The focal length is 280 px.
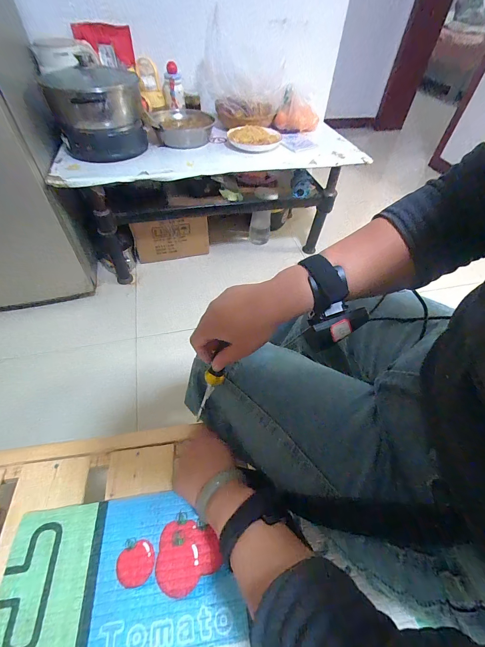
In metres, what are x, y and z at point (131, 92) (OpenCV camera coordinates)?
(-0.363, -0.755, 0.915)

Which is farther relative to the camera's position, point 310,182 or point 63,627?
point 310,182

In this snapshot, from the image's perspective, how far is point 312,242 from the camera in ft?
4.427

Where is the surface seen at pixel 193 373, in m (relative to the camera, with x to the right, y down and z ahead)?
(-0.077, 0.080, 0.445)

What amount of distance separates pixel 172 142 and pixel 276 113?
44.3 cm

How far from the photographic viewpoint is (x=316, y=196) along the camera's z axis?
1.136 metres

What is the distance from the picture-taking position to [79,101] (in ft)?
2.363

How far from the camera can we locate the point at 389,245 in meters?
0.282

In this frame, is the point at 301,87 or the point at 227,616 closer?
the point at 227,616

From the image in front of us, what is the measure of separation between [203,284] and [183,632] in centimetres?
109.6

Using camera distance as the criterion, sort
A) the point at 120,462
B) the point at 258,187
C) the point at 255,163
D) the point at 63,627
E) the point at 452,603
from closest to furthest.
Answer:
the point at 452,603, the point at 63,627, the point at 120,462, the point at 255,163, the point at 258,187

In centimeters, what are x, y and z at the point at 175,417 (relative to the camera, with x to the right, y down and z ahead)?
(-20.0, 28.2, 84.1)

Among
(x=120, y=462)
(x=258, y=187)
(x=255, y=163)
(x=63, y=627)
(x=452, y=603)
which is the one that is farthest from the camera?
(x=258, y=187)

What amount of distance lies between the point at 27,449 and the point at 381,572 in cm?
48.0

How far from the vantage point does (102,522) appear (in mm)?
355

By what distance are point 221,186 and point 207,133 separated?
183mm

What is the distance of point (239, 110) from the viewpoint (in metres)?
1.050

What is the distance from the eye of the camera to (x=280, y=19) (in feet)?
3.144

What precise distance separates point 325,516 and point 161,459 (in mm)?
241

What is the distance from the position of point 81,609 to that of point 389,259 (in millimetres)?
502

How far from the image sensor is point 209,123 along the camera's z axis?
3.292 feet

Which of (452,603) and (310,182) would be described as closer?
(452,603)

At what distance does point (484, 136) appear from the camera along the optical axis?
198.9cm
